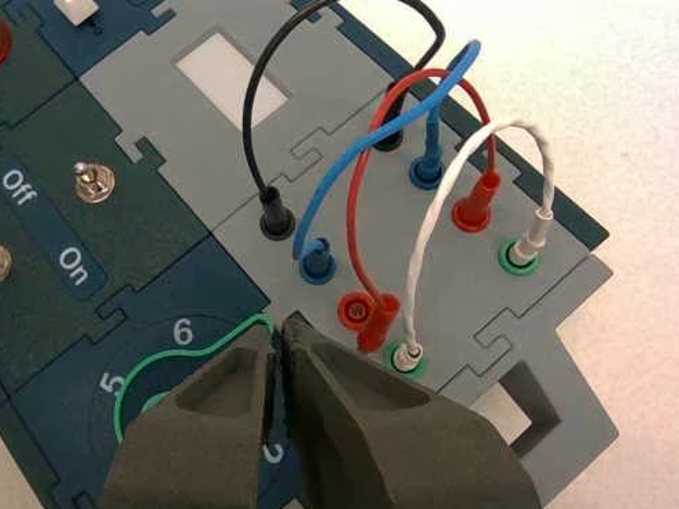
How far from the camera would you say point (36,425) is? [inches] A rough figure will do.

7

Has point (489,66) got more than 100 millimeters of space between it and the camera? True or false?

True.

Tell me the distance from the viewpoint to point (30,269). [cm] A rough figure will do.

20

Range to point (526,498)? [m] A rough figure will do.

0.07

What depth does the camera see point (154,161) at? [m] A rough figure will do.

0.22

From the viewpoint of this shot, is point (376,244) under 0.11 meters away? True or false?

False.

